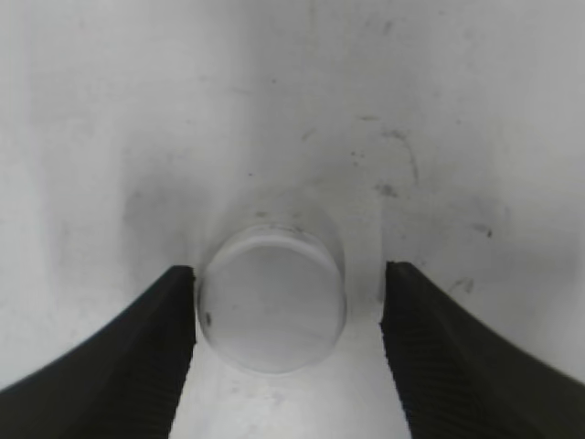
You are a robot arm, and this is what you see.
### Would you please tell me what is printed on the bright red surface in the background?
The surface in the background is actually pale grey rather than bright red, and it has only some dark marks or smudges on it.

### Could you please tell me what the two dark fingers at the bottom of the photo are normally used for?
Gripping and holding objects.

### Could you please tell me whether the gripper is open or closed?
The gripper is open, with a gap between its two fingers.

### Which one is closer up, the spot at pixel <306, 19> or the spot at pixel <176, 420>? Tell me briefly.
The spot at pixel <306, 19> sits closer.

